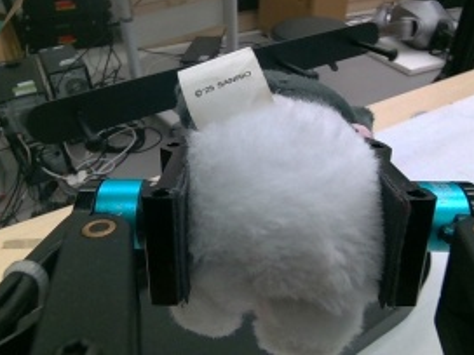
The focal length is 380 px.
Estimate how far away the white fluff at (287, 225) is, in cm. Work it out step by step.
Actual size ≈ 4.1 cm
Edges: (189, 216), (381, 235)
Size in pixels = √((381 − 189)² + (235 − 216)²) = 193 px
Depth = focal length × actual size ÷ size in pixels = 380 × 4.1 ÷ 193 = 8.1 cm
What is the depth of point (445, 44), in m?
2.239
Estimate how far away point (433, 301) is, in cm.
30.7
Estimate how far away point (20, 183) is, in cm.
139.8
